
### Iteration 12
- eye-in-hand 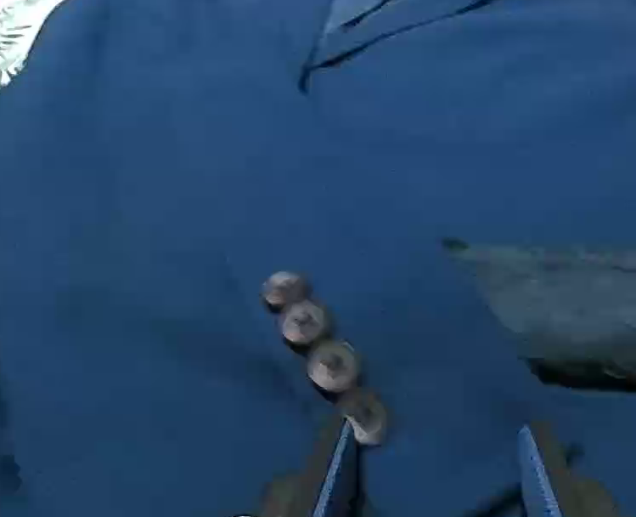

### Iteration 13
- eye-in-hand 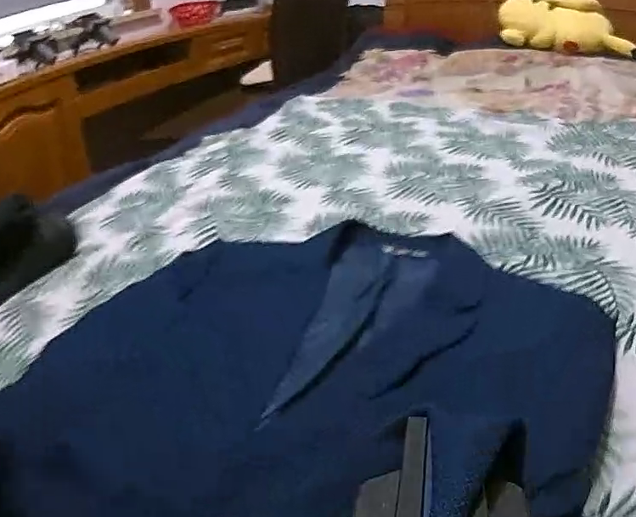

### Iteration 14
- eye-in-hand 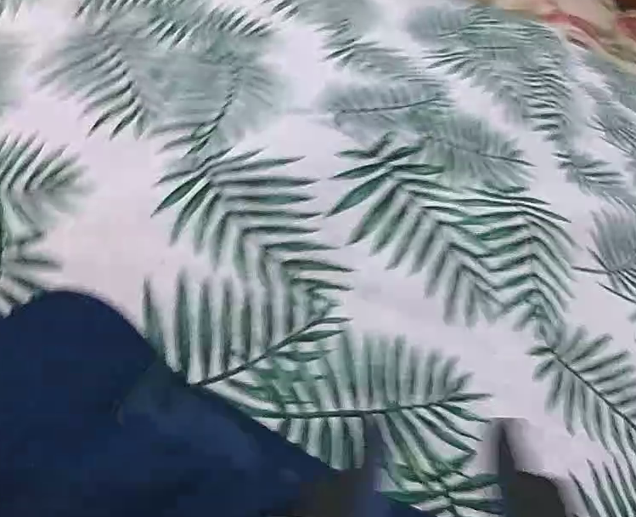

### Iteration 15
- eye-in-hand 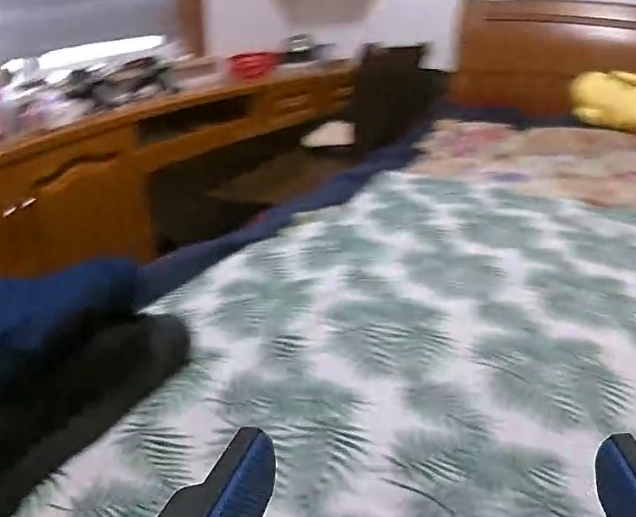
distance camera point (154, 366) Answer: around 553 millimetres
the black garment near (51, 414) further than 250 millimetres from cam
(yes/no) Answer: yes
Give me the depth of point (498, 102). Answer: around 1840 millimetres
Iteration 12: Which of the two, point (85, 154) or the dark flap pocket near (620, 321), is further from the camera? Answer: point (85, 154)
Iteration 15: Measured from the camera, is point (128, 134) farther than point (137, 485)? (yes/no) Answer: yes
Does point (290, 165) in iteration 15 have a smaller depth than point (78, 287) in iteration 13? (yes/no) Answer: no
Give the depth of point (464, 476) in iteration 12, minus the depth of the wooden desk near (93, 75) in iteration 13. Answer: -1356 millimetres
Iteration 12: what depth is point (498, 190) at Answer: around 183 millimetres
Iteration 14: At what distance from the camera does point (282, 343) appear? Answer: around 214 millimetres
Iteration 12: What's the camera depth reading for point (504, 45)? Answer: around 260 millimetres
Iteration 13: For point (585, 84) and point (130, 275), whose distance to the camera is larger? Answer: point (585, 84)
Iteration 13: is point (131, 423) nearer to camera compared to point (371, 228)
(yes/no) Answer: yes
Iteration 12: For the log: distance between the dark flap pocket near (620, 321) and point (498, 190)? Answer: around 74 millimetres
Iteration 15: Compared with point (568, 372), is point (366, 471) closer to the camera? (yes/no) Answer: yes
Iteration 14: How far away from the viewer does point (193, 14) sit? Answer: around 350 millimetres
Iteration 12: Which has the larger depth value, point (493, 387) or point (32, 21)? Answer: point (32, 21)
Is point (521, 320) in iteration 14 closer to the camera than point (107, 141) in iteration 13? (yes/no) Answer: yes
